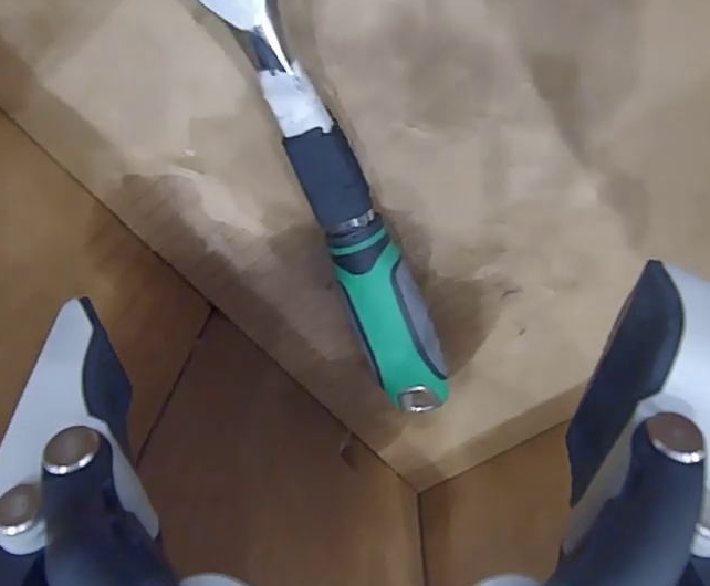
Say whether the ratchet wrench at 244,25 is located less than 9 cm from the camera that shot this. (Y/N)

N

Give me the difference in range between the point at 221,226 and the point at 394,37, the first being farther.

3.8 cm

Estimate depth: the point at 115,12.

15.8 cm

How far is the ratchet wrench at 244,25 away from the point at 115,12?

4.6 cm

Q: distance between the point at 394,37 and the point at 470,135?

4.3 cm

